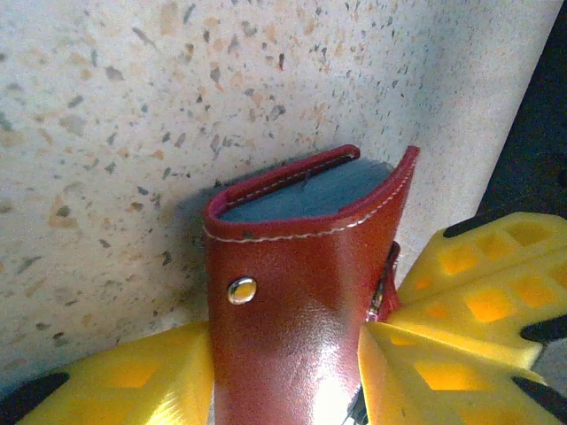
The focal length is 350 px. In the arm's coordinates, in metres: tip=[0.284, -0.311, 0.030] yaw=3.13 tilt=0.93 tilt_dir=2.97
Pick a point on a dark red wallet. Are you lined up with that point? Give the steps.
Dark red wallet: at (292, 282)
Going straight down, the gripper lands at: (288, 338)
Gap right in the image ≈ 0.000 m
Gap up in the image ≈ 0.023 m
Image right, in the arm's axes = (cos(yaw), sin(yaw)) = (cos(3.13), sin(3.13)) = (-1.000, 0.012)
Image up, in the arm's axes = (-sin(yaw), cos(yaw)) = (-0.012, -1.000)
Move = gap right × image right + gap up × image up = 0.000 × (-1.000, 0.012) + 0.023 × (-0.012, -1.000) = (0.000, -0.023) m
Goal = tip + move = (0.284, -0.311) + (0.000, -0.023) = (0.284, -0.334) m
Length of the move = √(0.000² + (-0.023)²) = 0.023 m
Lined up (within 0.02 m)? 0.023 ≥ 0.02, so no
